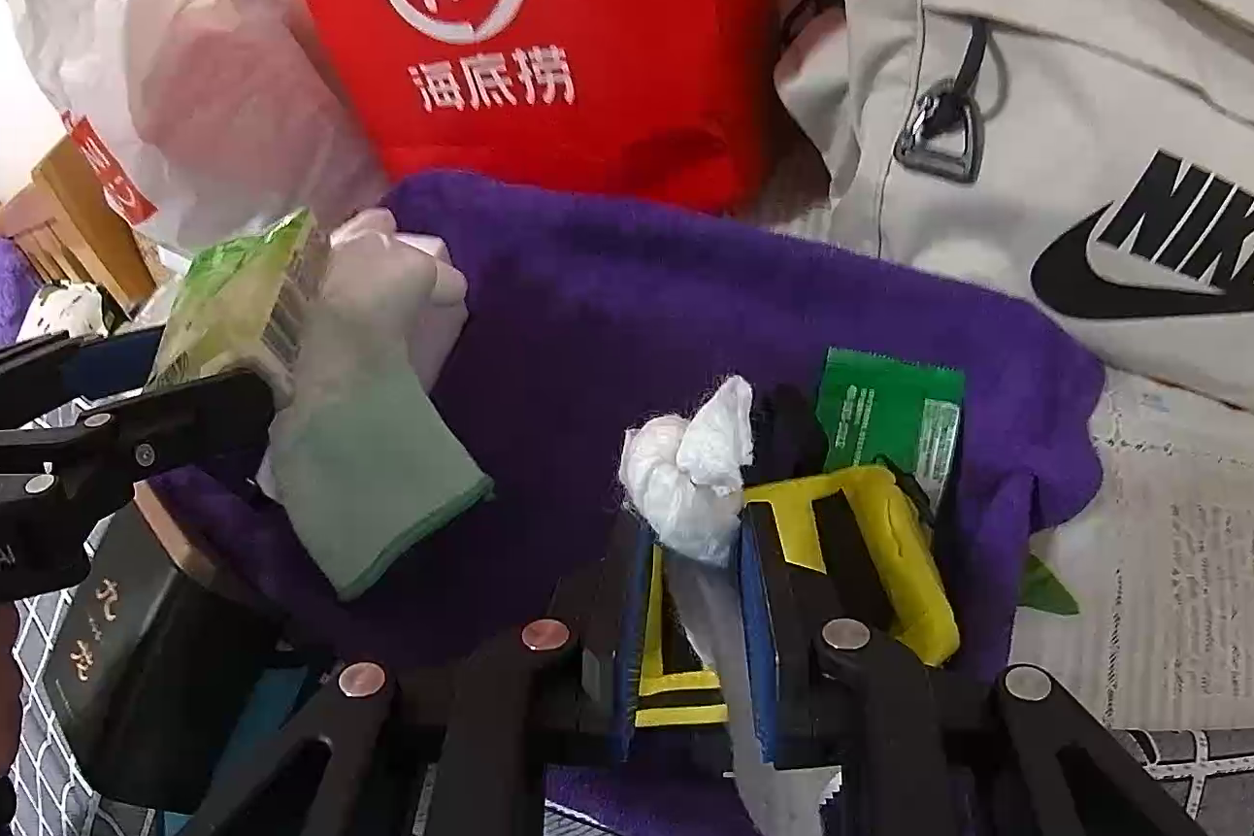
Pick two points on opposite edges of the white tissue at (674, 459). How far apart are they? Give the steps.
Real span ≈ 2.4 cm
Edge pixels: (622, 449), (741, 474)
Span in the image = √((741 - 622)² + (474 - 449)²) = 122 px
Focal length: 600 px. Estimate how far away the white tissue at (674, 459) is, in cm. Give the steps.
Depth = focal length × real span / span in the image = 600 × 2.4 / 122 = 11.8 cm
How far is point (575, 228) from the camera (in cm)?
27.2
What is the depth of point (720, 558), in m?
0.112
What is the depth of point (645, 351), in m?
0.248
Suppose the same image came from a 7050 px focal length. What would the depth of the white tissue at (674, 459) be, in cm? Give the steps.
Depth = focal length × real span / span in the image = 7050 × 2.4 / 122 = 138.7 cm
